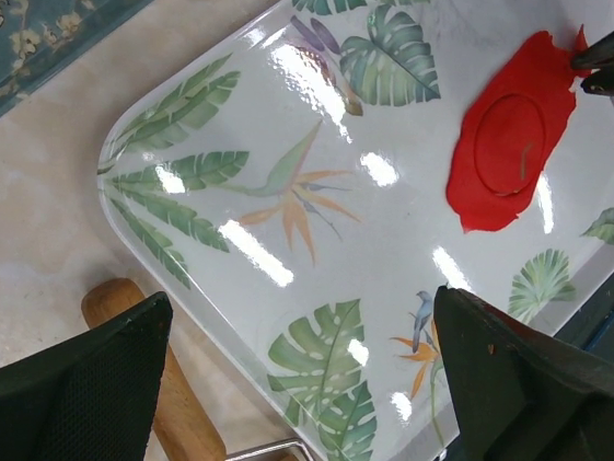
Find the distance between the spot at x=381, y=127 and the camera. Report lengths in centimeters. 27.9 centimeters
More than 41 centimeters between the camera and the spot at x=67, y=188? No
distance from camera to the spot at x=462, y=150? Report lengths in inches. 12.0 inches
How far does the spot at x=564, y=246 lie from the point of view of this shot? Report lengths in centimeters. 37.1 centimeters
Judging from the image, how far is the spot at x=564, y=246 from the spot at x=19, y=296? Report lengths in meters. 0.372 meters
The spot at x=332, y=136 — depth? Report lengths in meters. 0.268 meters
